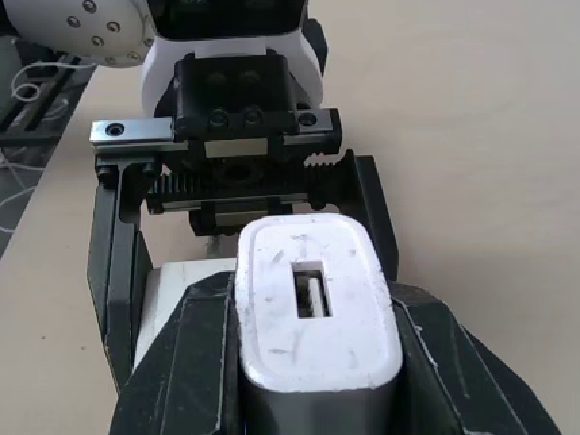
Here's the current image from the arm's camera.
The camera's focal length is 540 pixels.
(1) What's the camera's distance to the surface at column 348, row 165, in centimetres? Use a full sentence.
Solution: The surface at column 348, row 165 is at a depth of 17.2 centimetres.
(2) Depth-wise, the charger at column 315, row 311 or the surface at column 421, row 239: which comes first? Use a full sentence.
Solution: Of the two, the charger at column 315, row 311 and the surface at column 421, row 239, the one nearest the camera is the charger at column 315, row 311.
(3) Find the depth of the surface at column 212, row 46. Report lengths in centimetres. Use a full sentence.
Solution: The camera is separated from the surface at column 212, row 46 by 16.2 centimetres.
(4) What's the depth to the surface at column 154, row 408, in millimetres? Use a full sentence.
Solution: The camera sees the surface at column 154, row 408 at a depth of 59 millimetres.
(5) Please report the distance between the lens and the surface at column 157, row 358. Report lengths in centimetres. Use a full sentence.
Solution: In this image, the depth of the surface at column 157, row 358 is roughly 6.6 centimetres.
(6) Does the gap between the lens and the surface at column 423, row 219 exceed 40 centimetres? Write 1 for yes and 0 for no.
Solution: 0
